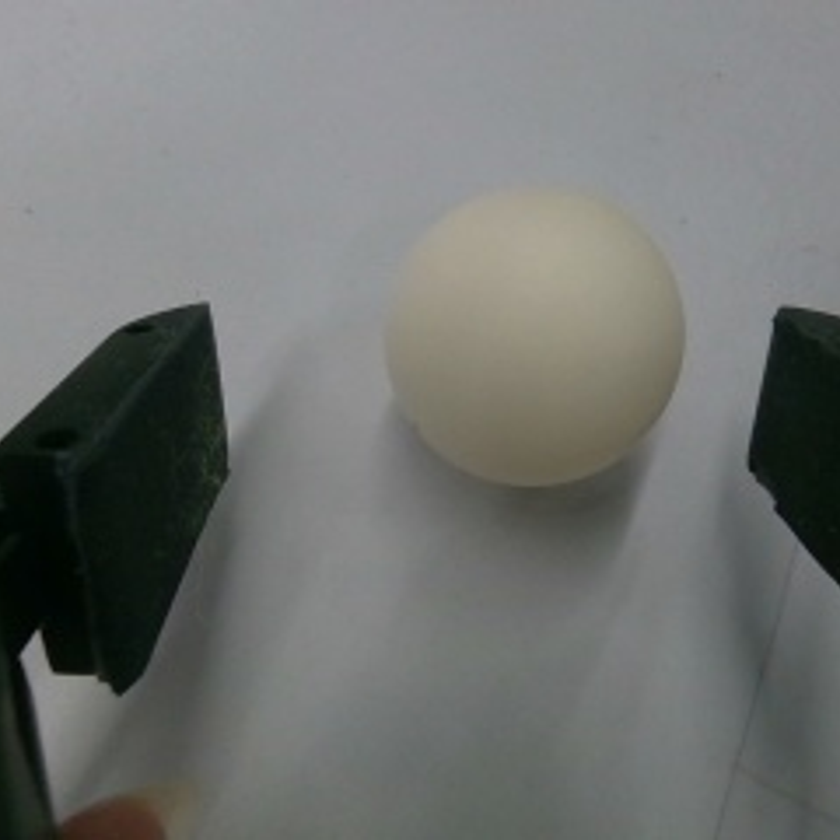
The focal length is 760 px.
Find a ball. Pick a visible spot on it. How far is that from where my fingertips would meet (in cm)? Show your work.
Where the fingertips would meet: at (473, 387), depth ≈ 10.8 cm
Ball: at (537, 334), depth ≈ 8.5 cm
Ahead = object depth − fingertip depth = 8.5 − 10.8 = -2.3 cm
Right of the fingertips ≈ 0.6 cm
Down from the fingertips ≈ -0.5 cm
Straight-line distance = √(ahead² + right² + down²) = √((-2.3)² + 0.6² + (-0.5)²) = 2.4 cm
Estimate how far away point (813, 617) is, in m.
0.11
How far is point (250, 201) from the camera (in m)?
0.14
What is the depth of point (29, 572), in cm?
7.0
